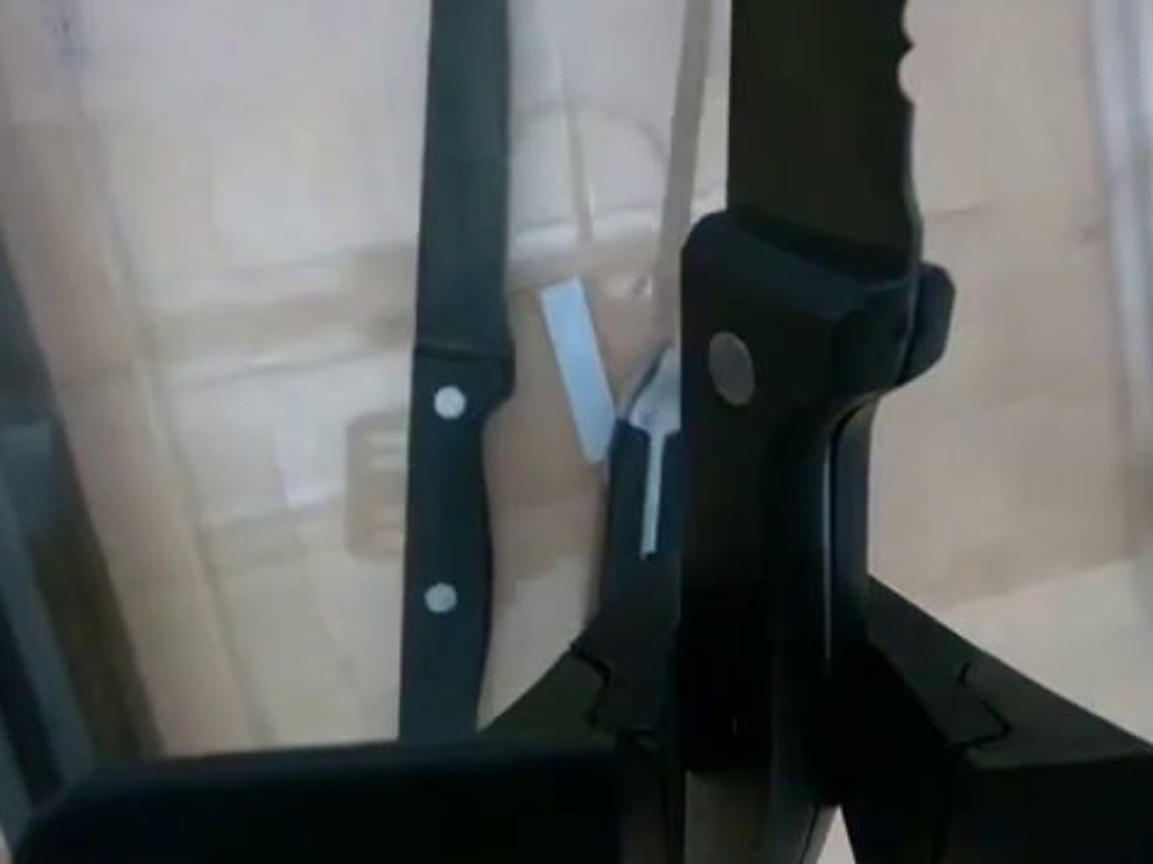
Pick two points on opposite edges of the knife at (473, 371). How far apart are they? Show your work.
Actual span ≈ 2.0 cm
Opposite edges: (414, 368), (511, 373)
Span in the image = sqrt((511 - 414)^2 + (373 - 368)^2) = 97 px
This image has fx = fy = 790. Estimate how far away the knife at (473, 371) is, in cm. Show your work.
Distance from the camera = focal length * actual span / span in the image = 790 * 2.0 / 97 = 16.3 cm
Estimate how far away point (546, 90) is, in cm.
16.2
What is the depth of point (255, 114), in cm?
15.4
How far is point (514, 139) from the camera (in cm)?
16.2
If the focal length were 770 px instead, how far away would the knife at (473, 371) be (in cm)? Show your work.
Distance from the camera = focal length * actual span / span in the image = 770 * 2.0 / 97 = 15.9 cm
